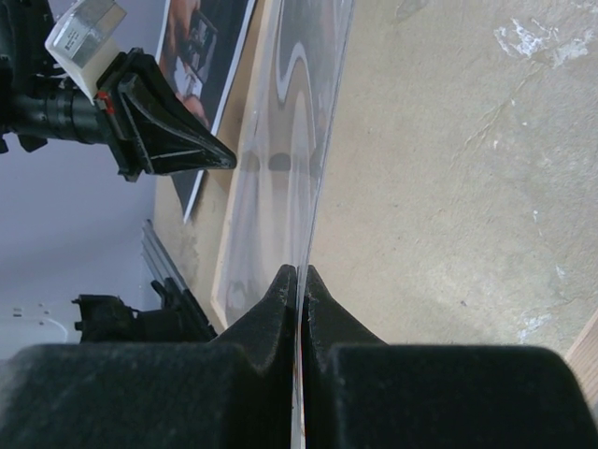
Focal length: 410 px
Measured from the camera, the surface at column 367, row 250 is 27.7 cm away.
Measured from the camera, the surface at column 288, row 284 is 11.7 cm away.
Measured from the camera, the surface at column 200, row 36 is 51.9 cm away.
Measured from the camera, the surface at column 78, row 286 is 79.9 cm away.
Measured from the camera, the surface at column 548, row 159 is 17.7 cm away.
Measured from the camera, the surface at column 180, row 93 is 58.5 cm away.
